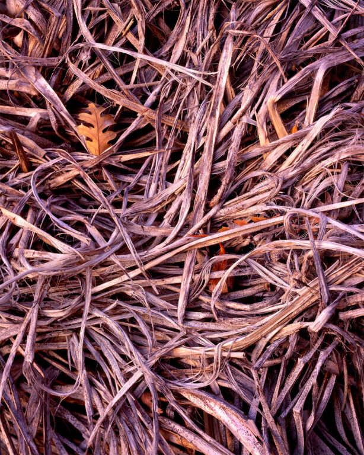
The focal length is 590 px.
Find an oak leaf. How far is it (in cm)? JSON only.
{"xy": [96, 128], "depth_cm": 81.4}
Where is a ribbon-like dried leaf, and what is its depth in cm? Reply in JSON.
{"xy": [227, 418], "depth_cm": 71.2}
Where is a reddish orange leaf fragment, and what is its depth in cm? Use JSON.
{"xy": [217, 268], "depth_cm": 78.2}
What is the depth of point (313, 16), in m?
0.801
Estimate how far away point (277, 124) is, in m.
0.782
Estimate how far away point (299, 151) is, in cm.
77.0
